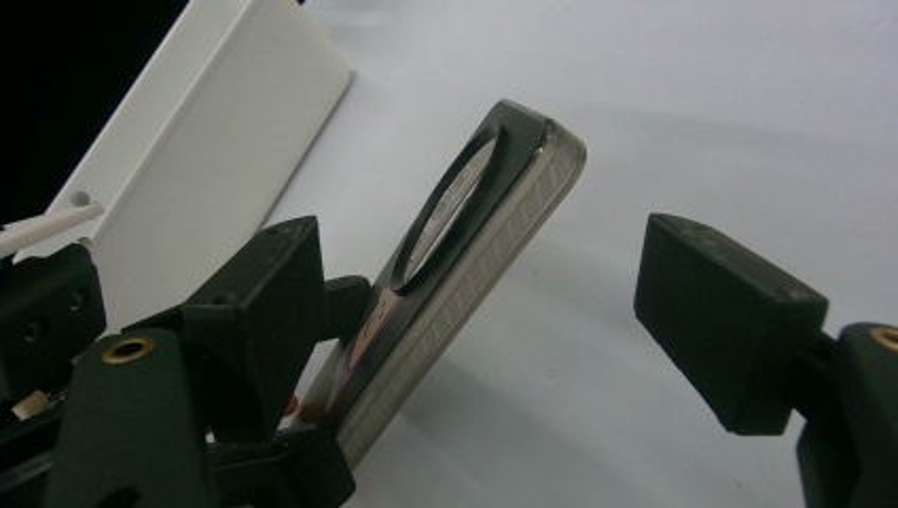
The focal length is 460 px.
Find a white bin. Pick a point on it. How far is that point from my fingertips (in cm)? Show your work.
Where the fingertips would meet: pixel (484, 289), depth ≈ 11.2 cm
White bin: pixel (212, 136), depth ≈ 30.1 cm
Ahead = object depth - fingertip depth = 30.1 - 11.2 = 18.9 cm
Right of the fingertips ≈ -16.3 cm
Down from the fingertips ≈ -8.6 cm
Total distance = √(ahead² + right² + down²) = √(18.9² + (-16.3)² + (-8.6)²) = 26.4 cm
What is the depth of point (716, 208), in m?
0.189
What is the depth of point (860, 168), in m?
0.167
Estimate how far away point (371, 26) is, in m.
0.389
